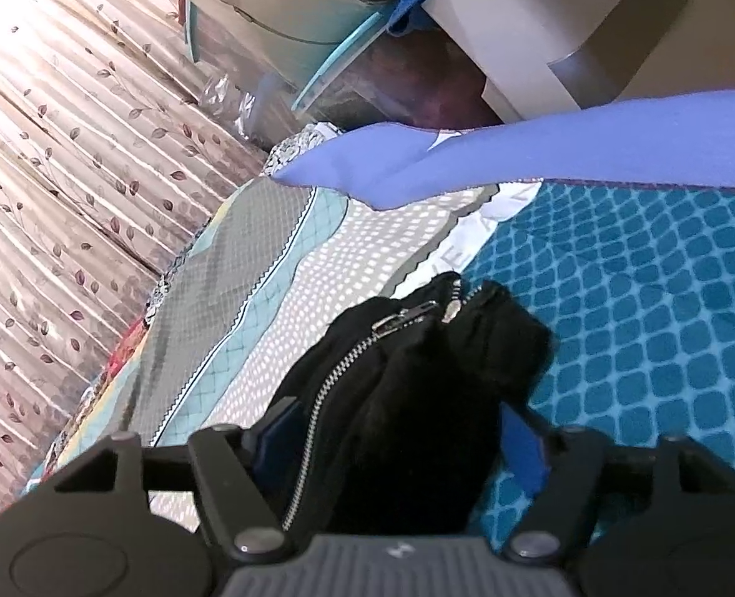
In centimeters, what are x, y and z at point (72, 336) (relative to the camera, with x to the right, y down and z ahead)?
(-91.7, 11.5, 125.6)

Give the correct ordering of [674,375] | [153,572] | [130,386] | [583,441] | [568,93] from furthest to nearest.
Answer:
1. [130,386]
2. [568,93]
3. [674,375]
4. [583,441]
5. [153,572]

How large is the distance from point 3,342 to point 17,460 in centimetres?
42.0

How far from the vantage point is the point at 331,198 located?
0.550 metres

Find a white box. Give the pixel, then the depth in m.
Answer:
(596, 20), 0.257 m

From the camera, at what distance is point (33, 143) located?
110.8cm

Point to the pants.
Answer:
(408, 395)

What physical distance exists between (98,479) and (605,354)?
137 millimetres

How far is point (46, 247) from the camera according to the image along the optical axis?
118.5cm

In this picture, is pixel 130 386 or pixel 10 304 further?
pixel 10 304

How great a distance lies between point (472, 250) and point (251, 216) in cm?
49.0

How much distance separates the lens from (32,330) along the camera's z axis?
3.947ft

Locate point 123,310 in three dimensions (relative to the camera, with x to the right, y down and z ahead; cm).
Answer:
(-74.4, 3.6, 130.2)

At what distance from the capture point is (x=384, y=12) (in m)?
0.415

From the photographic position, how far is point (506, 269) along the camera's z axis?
19.4 centimetres

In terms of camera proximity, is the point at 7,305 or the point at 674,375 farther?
the point at 7,305

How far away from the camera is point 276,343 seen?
0.444 meters

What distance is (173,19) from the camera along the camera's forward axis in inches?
46.21

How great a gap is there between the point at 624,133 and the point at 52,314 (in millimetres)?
1511
